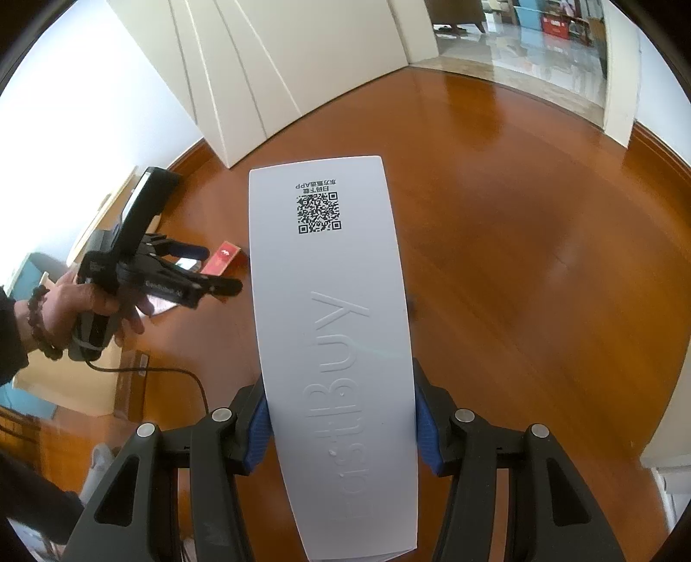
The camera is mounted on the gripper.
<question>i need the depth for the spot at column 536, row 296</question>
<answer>231 millimetres</answer>
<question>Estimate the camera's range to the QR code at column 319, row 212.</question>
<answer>94 millimetres</answer>
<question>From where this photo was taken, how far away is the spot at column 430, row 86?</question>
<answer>559 millimetres</answer>
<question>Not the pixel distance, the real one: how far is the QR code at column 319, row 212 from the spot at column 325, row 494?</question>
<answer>113 millimetres</answer>
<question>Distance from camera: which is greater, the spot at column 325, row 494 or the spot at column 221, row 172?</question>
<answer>The spot at column 221, row 172</answer>
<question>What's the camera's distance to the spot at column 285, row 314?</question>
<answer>93 millimetres</answer>
